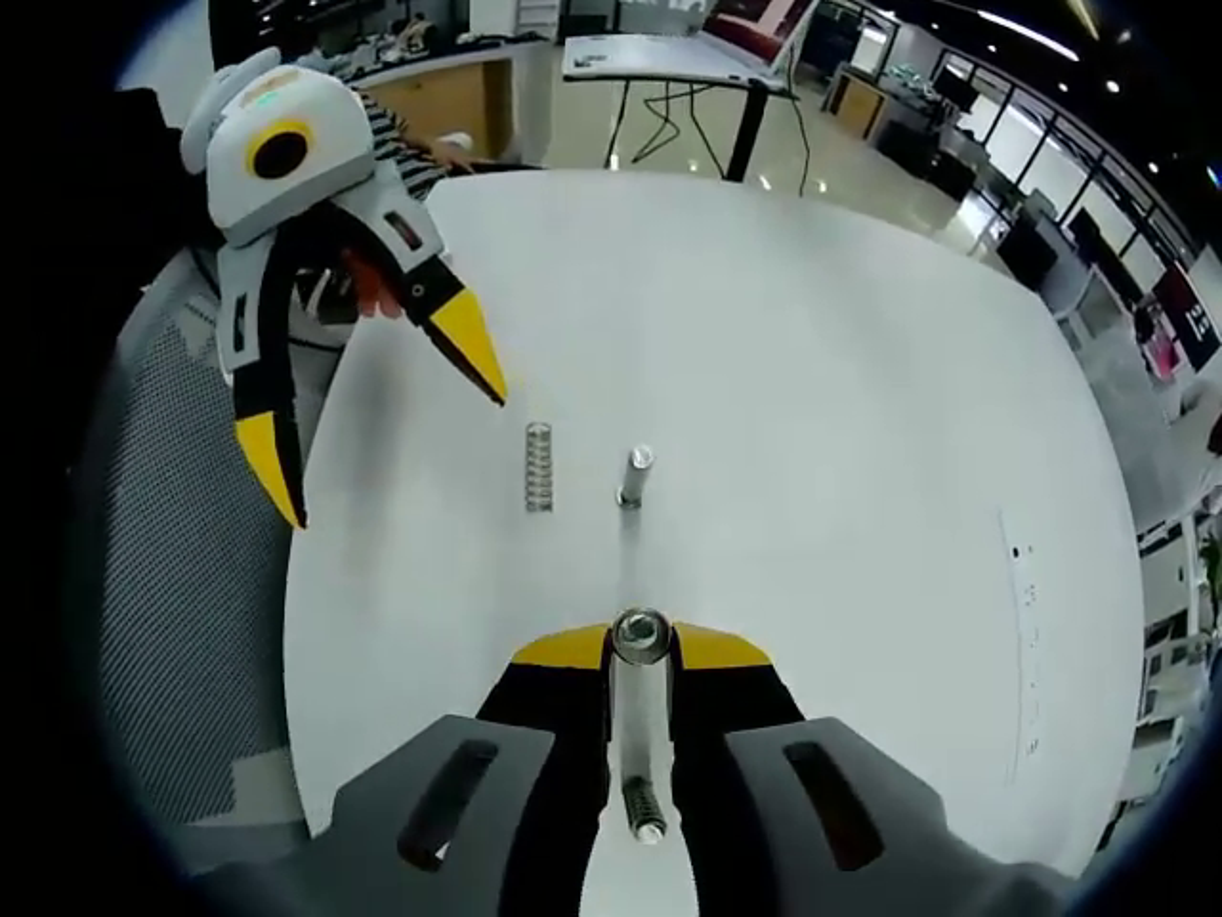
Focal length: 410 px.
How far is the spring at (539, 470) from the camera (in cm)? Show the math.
True size ≈ 5.3 cm
Opposite edges: (539, 423), (539, 511)
Apparent size = 511 - 423 = 88 px
Depth = focal length × true size / apparent size = 410 × 5.3 / 88 = 24.7 cm
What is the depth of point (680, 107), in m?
0.640
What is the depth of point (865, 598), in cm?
21.5
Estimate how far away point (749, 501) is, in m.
0.239
